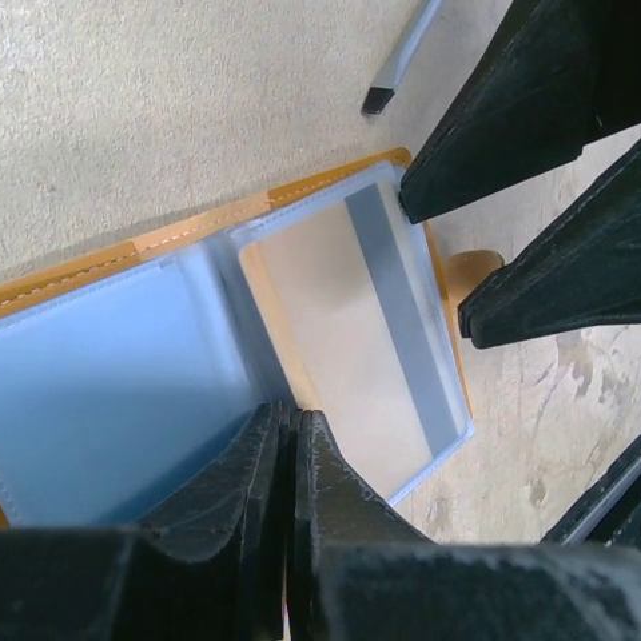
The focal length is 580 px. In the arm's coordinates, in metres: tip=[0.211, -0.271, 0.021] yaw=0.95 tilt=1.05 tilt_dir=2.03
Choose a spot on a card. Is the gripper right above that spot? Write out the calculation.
Card: pixel (354, 335)
Spot straight below the gripper: (261, 414)
Gap right in the image ≈ 0.017 m
Gap up in the image ≈ 0.022 m
Image right, in the arm's axes = (cos(yaw), sin(yaw)) = (cos(0.95), sin(0.95)) = (0.582, 0.813)
Image up, in the arm's axes = (-sin(yaw), cos(yaw)) = (-0.813, 0.582)
Move = gap right * image right + gap up * image up = 0.017 * (0.582, 0.813) + 0.022 * (-0.813, 0.582) = (-0.008, 0.027) m
Target = tip + move = (0.211, -0.271) + (-0.008, 0.027) = (0.203, -0.244) m
Distance to move = sqrt((-0.008)^2 + 0.027^2) = 0.028 m
Lined up (within 0.02 m)? 0.028 >= 0.02, so no
